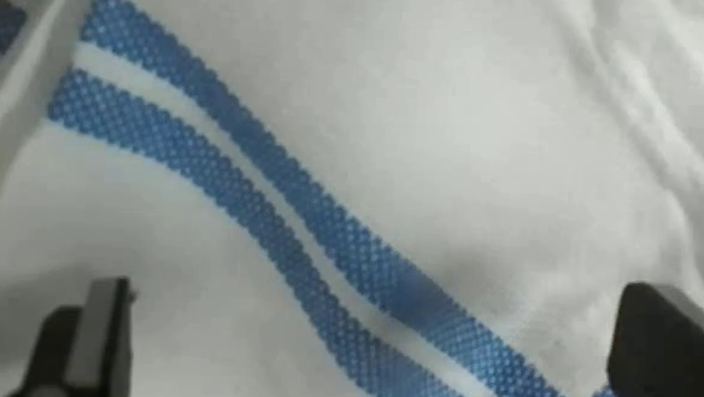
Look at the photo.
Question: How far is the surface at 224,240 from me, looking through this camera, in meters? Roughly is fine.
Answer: 0.16 meters

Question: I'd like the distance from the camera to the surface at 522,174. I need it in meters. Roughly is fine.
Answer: 0.17 meters

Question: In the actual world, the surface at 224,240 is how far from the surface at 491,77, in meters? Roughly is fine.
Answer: 0.06 meters

